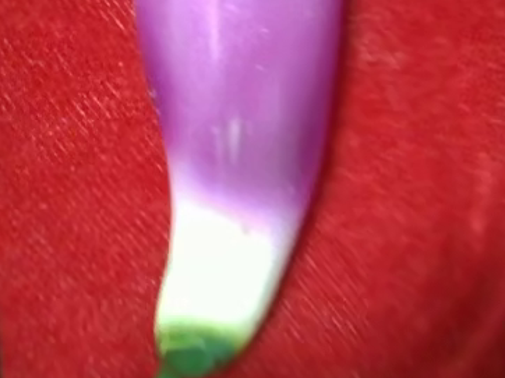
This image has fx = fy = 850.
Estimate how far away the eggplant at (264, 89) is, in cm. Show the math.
Actual span ≈ 4.4 cm
Opposite edges: (151, 89), (334, 89)
Span in the image = 334 - 151 = 183 px
Distance = focal length * actual span / span in the image = 850 * 4.4 / 183 = 20.4 cm
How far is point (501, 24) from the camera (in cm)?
22.9
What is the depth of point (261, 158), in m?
0.199
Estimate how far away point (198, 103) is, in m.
0.194
